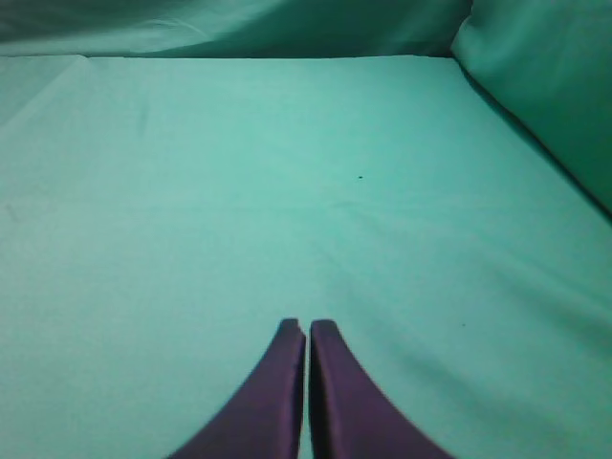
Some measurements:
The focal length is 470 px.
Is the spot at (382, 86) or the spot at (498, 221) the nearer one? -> spot at (498, 221)
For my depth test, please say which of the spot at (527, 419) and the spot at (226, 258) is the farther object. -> spot at (226, 258)
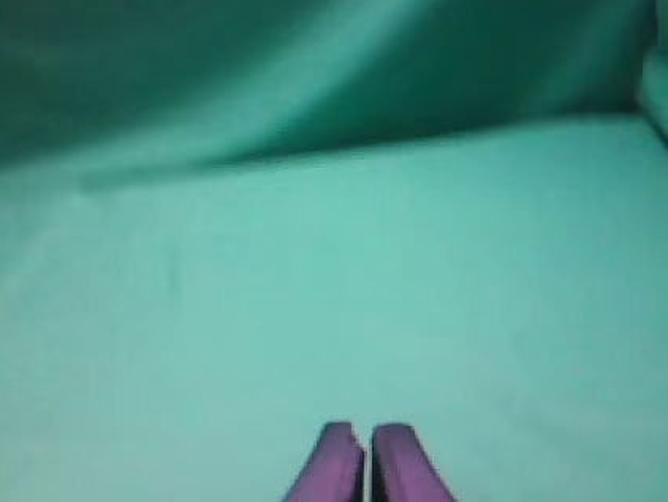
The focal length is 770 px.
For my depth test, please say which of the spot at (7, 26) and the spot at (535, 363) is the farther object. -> spot at (7, 26)
